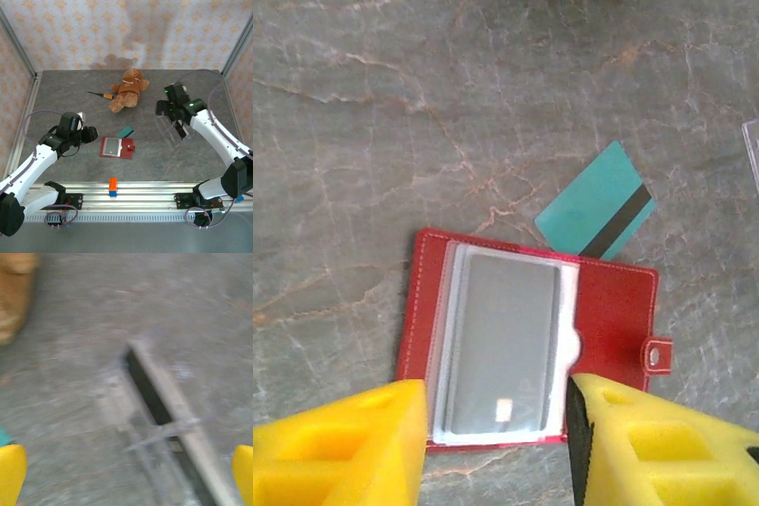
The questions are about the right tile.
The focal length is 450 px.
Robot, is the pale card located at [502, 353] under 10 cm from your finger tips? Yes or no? no
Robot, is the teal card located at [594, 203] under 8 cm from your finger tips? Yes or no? no
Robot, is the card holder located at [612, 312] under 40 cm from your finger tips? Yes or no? yes
